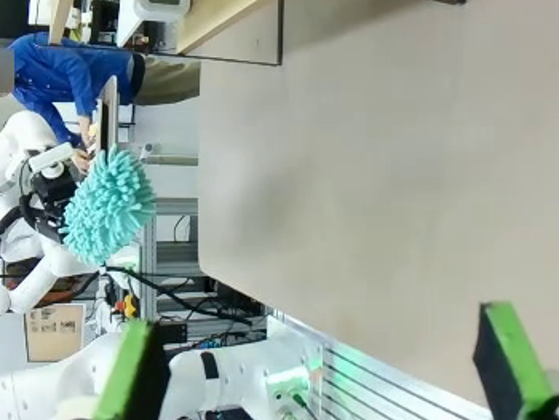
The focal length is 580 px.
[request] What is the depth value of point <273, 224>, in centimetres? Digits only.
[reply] 87.4
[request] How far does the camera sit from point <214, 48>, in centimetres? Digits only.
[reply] 112.0
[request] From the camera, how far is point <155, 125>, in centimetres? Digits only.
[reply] 423.0
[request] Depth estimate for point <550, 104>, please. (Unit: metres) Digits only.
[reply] 0.402
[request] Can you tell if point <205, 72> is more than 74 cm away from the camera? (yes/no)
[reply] yes
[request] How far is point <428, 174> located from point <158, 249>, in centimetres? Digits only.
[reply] 221.0
